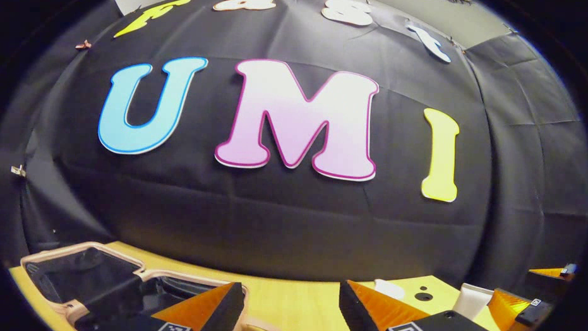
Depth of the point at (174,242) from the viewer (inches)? 17.4 inches.
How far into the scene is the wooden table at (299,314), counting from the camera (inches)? 12.1 inches.
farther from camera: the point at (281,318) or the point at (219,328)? The point at (281,318).
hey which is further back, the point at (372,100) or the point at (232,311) The point at (372,100).
